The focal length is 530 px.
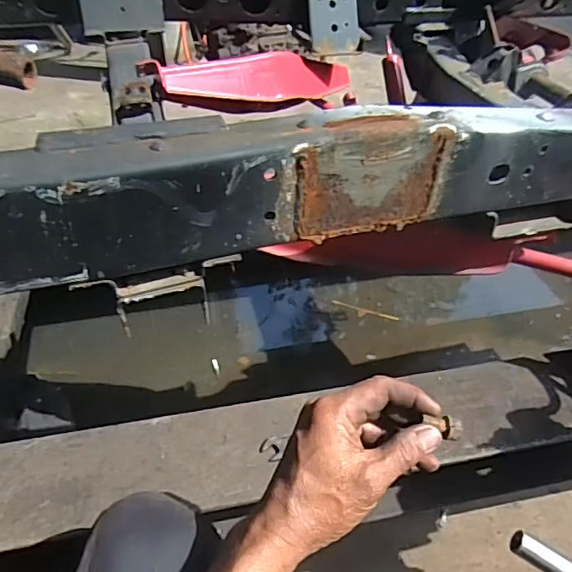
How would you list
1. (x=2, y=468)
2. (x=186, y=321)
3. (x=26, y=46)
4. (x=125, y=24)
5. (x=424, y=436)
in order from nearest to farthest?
(x=424, y=436)
(x=2, y=468)
(x=125, y=24)
(x=186, y=321)
(x=26, y=46)

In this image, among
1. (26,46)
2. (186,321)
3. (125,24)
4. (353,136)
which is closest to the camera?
(353,136)

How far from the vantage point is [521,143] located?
0.506 m

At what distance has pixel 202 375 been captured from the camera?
1.177 metres

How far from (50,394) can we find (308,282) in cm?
67.2

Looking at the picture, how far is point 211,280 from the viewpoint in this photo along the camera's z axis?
1364 millimetres

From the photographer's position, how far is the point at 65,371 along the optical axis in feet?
3.843

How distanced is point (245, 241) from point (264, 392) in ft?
2.456

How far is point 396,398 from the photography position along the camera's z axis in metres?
0.368

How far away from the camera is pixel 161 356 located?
47.79 inches

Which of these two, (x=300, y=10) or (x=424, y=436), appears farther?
(x=300, y=10)

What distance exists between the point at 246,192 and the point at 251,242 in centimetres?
5.1

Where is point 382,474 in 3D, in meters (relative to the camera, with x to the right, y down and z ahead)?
(0.062, 0.121, 0.338)

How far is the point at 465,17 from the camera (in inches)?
56.17

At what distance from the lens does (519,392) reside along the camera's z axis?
0.683 m

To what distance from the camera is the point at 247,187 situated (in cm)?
42.9

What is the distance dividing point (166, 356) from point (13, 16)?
73.5 cm

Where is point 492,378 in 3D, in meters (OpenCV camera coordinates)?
(0.276, 0.124, 0.704)

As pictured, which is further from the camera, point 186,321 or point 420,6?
point 186,321

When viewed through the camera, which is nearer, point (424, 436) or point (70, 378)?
point (424, 436)

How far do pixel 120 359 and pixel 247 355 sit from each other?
292 millimetres

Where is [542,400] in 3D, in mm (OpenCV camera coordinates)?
(328, 146, 674)

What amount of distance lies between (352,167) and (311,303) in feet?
2.946
